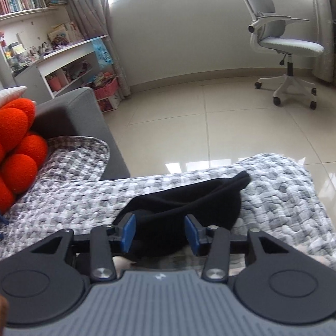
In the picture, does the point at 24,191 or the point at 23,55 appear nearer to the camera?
the point at 24,191

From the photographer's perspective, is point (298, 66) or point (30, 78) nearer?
point (30, 78)

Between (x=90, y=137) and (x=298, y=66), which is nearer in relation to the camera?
(x=90, y=137)

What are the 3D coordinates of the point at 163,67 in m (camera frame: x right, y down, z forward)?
(-0.036, -1.013, 1.761)

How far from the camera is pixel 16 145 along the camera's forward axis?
43.0cm

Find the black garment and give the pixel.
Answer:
(184, 203)

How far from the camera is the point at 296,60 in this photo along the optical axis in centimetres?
143.4

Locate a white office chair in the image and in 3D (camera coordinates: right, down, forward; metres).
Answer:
(287, 49), at (0.794, -0.779, 0.905)

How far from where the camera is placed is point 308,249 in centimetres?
18.3

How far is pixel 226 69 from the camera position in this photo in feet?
5.571

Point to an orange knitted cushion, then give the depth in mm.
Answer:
(2, 152), 375 mm

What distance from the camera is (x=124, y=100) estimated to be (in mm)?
1867

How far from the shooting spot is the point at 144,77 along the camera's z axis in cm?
184.6

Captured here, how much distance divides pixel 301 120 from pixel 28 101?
1418mm

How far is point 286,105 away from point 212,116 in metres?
0.589

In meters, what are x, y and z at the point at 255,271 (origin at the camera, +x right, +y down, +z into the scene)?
(0.031, 0.035, 0.054)

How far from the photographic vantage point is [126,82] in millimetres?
1794

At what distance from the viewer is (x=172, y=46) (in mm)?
1602

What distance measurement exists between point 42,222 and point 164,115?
48.35 inches

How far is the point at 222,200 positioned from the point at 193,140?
0.922 meters
